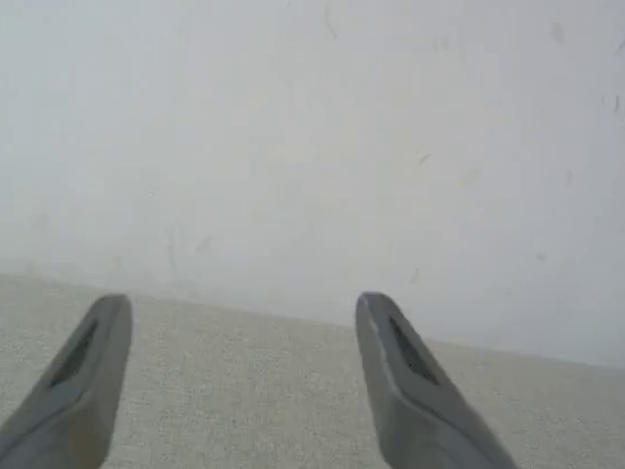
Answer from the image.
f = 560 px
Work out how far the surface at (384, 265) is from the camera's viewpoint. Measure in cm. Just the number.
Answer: 60.9
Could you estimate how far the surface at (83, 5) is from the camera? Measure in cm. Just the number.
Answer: 46.8
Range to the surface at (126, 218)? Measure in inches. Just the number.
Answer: 22.5
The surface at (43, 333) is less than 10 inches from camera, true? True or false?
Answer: False
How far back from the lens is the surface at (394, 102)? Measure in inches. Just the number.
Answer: 20.6
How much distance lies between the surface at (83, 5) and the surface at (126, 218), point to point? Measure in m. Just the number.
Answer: 0.211
